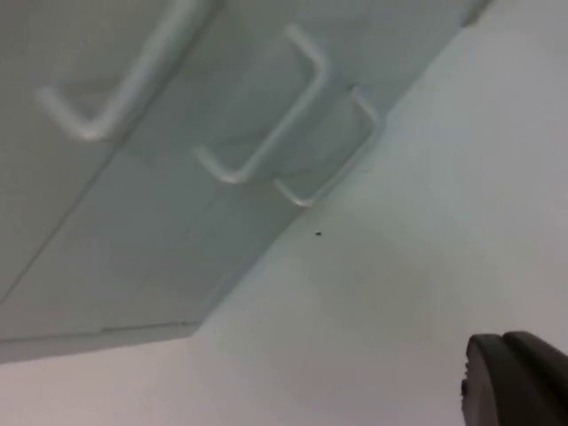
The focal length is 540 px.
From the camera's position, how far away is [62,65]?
0.548 feet

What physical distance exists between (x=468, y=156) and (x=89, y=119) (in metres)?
0.228

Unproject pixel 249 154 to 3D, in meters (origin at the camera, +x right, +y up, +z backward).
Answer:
(-0.019, 0.034, -0.272)

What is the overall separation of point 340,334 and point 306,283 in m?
0.040

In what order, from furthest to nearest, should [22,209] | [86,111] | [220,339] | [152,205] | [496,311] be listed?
[220,339] > [496,311] > [152,205] > [22,209] > [86,111]

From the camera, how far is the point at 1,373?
475 mm

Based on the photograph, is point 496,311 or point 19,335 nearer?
point 19,335

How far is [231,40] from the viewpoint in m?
0.207

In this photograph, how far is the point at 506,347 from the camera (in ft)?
0.358

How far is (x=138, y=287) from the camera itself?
30.0 cm

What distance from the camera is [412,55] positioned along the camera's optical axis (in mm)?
313

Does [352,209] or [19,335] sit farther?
[352,209]

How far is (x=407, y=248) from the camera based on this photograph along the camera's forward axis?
33.3 cm

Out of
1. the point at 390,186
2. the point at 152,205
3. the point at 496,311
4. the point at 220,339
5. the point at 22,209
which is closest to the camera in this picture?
the point at 22,209

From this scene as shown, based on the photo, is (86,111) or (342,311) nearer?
(86,111)

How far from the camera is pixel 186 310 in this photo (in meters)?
0.364

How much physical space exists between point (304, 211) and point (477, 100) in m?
0.127

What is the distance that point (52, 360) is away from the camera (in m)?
0.451

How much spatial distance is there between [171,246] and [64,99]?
4.99 inches

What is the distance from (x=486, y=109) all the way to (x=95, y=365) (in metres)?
0.339

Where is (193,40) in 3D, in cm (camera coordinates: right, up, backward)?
(-3.3, 6.5, -19.4)

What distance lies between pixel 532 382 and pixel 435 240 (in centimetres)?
23.6

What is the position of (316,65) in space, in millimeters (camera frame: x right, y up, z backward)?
(12, 66, -228)
